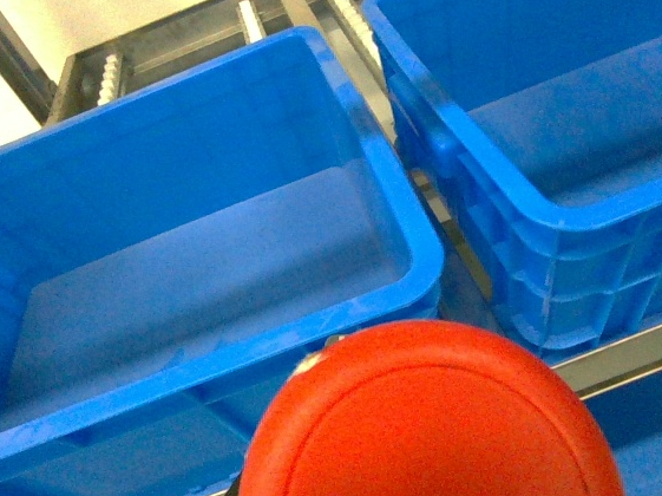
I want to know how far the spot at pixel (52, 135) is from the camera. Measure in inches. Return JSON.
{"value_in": 17.4}

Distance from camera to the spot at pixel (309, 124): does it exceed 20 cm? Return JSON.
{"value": true}

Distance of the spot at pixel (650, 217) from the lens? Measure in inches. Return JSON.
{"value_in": 9.0}

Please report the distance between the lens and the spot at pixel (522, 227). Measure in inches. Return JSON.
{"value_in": 10.0}

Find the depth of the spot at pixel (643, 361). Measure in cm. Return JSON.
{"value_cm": 32.9}

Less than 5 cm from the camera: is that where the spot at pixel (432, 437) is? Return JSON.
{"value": false}

